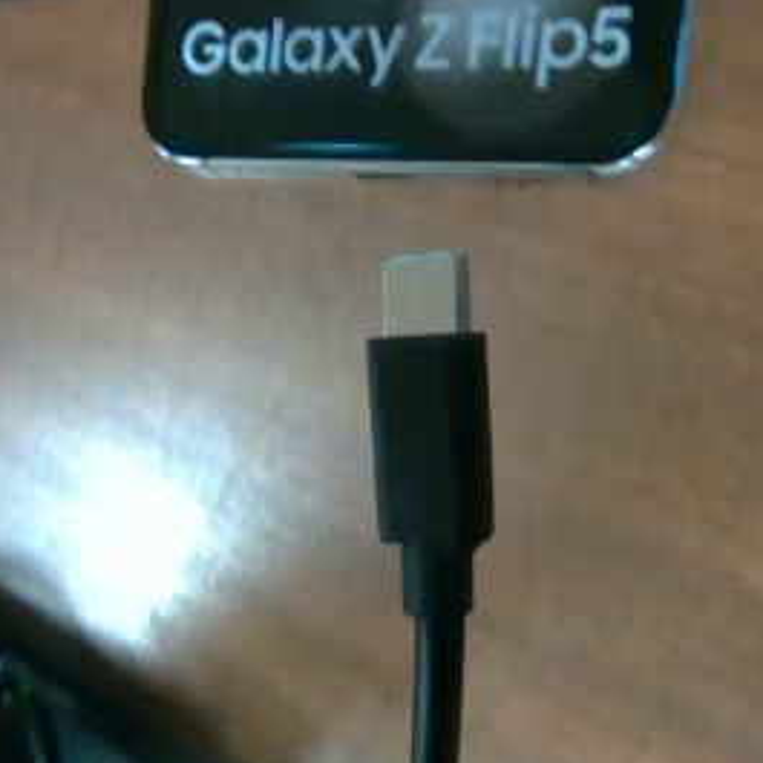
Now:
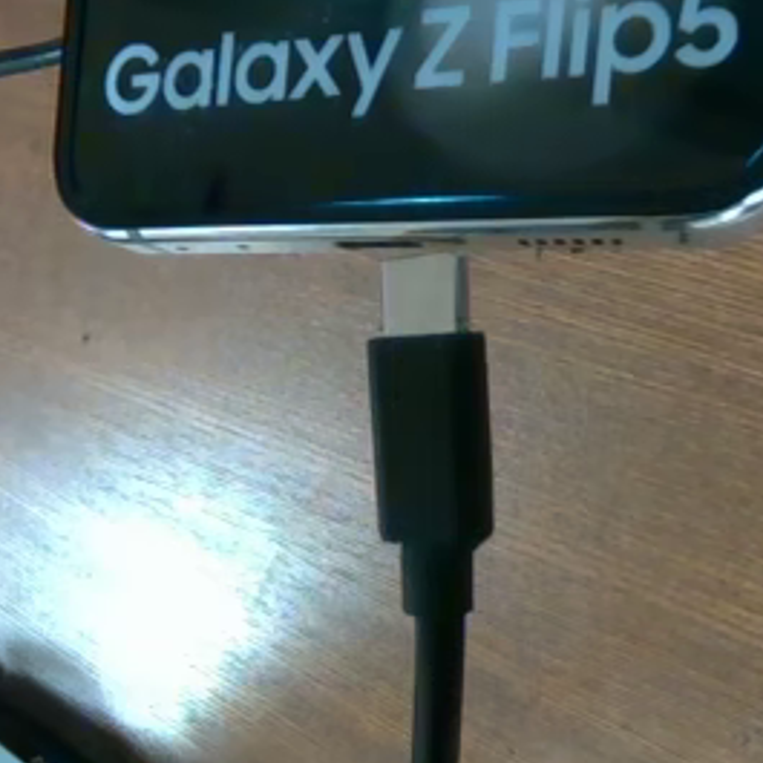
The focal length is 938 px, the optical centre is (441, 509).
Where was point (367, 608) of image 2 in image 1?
[321, 512]
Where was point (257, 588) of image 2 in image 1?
[219, 495]
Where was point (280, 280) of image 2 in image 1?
[248, 200]
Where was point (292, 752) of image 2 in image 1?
[247, 649]
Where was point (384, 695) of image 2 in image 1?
[334, 593]
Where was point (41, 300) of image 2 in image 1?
[18, 219]
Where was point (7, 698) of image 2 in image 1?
out of view
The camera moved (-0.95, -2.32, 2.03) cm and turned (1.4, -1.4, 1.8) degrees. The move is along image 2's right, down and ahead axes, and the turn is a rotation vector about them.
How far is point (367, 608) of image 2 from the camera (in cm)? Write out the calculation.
In image 1: (321, 512)
Lens distortion: small
Without the rotation = (321, 512) rotated by (-1.4, 1.4, -1.8) degrees = (345, 538)
Parallax in y = 538 - 608 = -70 px
Pixels from centre = 538 - 509 = 29 px
Depth = (focal length · move down - pixels from centre · move ahead) / parallax = (938 · (-2.32) - 29 · 2.03) / (-70) = (-2176.16 - 58.87) / (-70) = -2235.03 / (-70) = 31.9 cm
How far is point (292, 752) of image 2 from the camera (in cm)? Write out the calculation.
In image 1: (247, 649)
Lens distortion: small
Without the rotation = (247, 649) rotated by (-1.4, 1.4, -1.8) degrees = (275, 677)
Parallax in y = 677 - 752 = -75 px
Pixels from centre = 677 - 509 = 168 px
Depth = (focal length · move down - pixels from centre · move ahead) / parallax = (938 · (-2.32) - 168 · 2.03) / (-75) = (-2176.16 - 341.04) / (-75) = -2517.2 / (-75) = 33.6 cm
